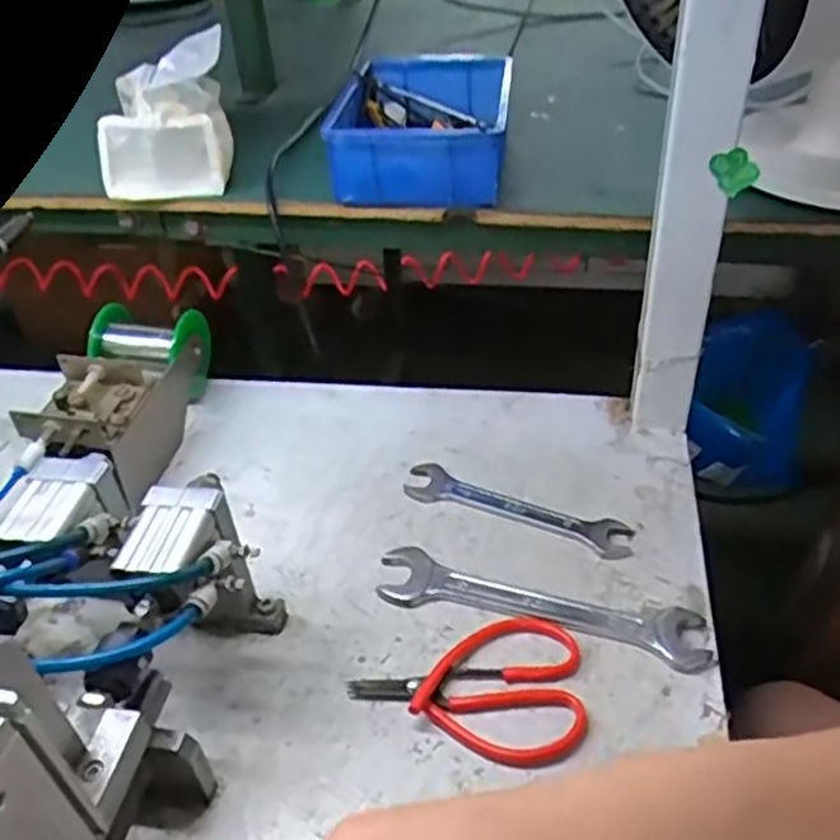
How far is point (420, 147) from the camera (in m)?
0.644
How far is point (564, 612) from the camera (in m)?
0.478
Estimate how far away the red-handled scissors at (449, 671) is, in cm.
44.9
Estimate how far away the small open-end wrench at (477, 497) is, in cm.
54.4
